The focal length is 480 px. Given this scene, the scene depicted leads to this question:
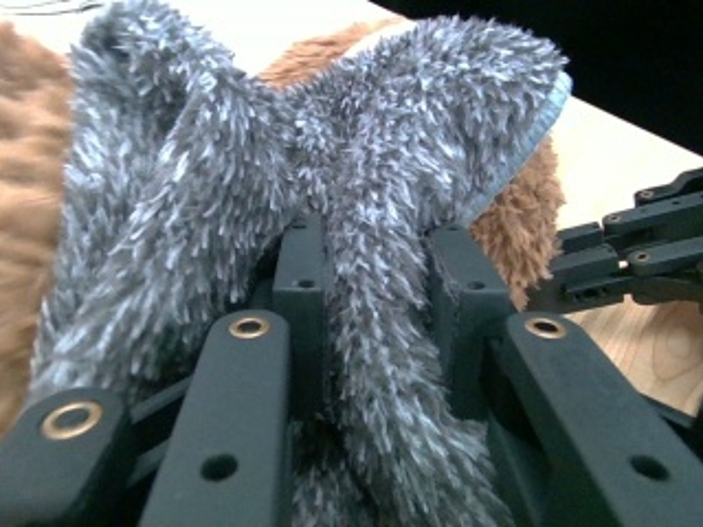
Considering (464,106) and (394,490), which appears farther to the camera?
(464,106)

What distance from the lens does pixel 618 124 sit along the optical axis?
0.387 m

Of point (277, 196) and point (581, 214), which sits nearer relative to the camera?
point (277, 196)

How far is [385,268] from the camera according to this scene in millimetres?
93

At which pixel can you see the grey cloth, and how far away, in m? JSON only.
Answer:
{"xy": [205, 165], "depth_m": 0.090}

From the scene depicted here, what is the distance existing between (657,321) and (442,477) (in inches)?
8.70

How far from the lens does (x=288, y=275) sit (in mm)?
87

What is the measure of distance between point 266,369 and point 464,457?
34mm

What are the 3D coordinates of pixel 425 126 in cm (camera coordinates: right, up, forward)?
(1.7, 3.2, 11.0)

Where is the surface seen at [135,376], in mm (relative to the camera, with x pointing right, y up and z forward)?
(-40, -21, 85)

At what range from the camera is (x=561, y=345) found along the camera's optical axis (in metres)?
0.073

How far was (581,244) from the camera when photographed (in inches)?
8.81

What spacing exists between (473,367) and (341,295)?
2.7 cm

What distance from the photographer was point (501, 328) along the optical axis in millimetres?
82

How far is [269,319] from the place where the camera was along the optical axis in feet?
0.261

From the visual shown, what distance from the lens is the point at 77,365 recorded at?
8.4cm

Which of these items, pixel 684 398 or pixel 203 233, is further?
pixel 684 398

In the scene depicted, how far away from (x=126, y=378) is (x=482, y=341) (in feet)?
0.209
